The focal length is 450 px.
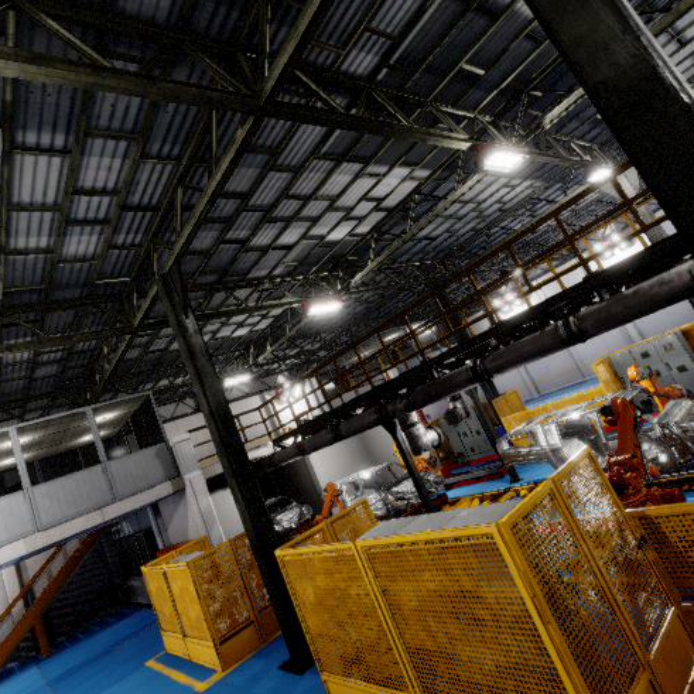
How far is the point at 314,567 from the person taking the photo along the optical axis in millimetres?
6096

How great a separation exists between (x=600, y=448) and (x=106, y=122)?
12415 mm

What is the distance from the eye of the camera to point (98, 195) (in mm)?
7941

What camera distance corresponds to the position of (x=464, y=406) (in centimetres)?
1574

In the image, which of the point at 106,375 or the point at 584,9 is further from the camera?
the point at 106,375

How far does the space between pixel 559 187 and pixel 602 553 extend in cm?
1868

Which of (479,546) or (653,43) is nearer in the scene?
(653,43)

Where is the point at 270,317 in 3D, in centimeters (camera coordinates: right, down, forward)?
(-339, -131, 1944)

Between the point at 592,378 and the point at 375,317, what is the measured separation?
1665cm

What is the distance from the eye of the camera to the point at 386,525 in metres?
5.72

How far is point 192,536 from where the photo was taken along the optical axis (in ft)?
48.0

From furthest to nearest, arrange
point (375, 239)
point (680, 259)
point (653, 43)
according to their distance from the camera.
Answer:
point (375, 239) → point (680, 259) → point (653, 43)

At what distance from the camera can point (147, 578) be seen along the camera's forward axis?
1219 cm

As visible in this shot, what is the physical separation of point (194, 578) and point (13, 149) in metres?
8.71

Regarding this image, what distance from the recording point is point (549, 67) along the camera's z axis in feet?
34.7

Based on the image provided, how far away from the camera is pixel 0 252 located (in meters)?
8.16

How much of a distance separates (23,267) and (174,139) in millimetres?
4516

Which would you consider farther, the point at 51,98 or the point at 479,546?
the point at 51,98

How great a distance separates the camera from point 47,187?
7310mm

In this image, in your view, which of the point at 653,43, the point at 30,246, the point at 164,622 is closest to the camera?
the point at 653,43

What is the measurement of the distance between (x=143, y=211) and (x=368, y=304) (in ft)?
55.4

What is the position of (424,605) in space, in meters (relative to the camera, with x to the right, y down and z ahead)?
(0.77, 2.63, 4.76)

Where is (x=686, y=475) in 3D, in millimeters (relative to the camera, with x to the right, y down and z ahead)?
(6282, 2387, 9049)
